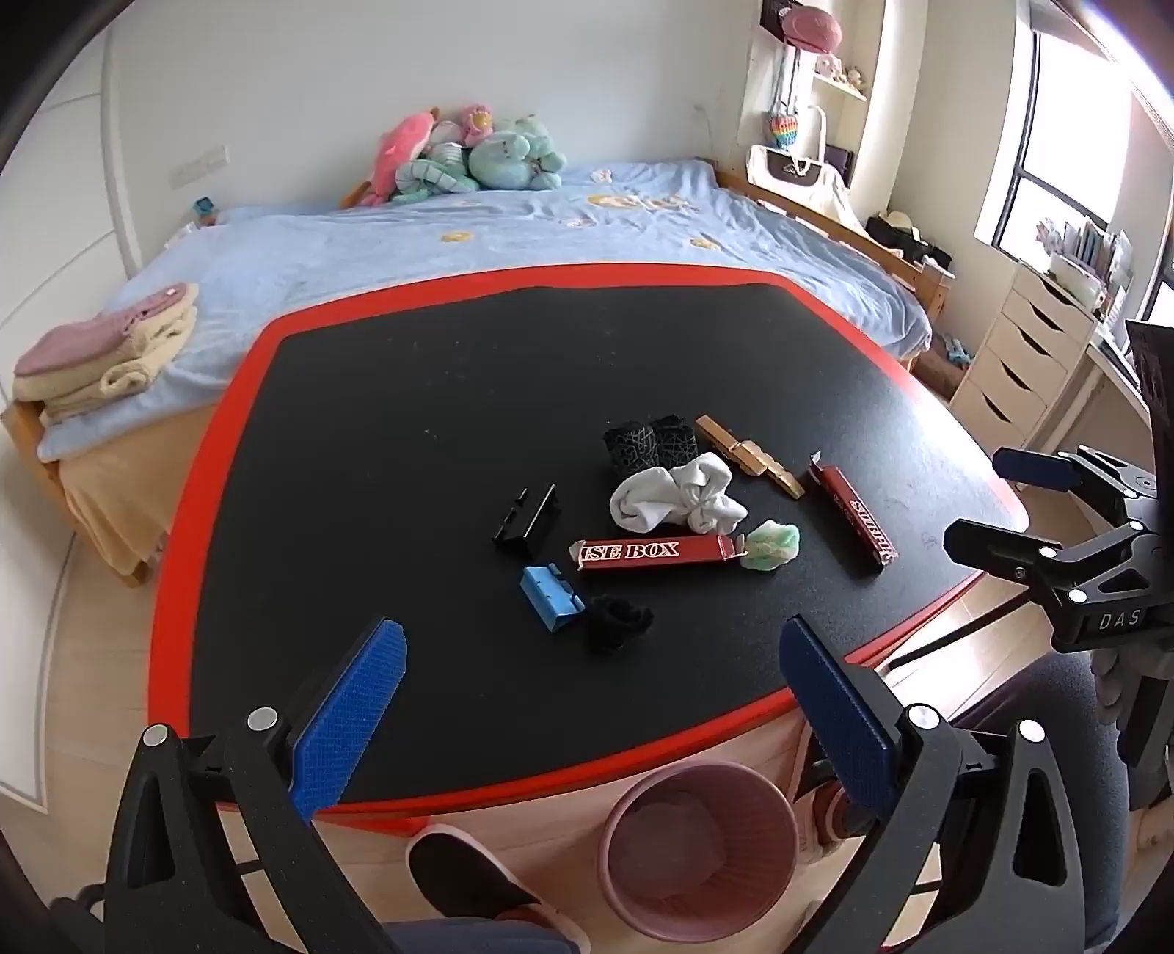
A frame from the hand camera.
- Sweeping sideways from the photo's centre, which direction gets you to the edge without ever passing the green-white wad near 771,545, right or left?
- Left
- If you swept your eyes up from the bottom edge of the picture, which of the black wad near 617,622 or the black patterned sock near 650,441 would you come to first?
- The black wad
- If a laser pointer's dot moved from the blue clip near 549,596 to the green-white wad near 771,545 on a screen displaying this picture, would it travel left or right?
- Right
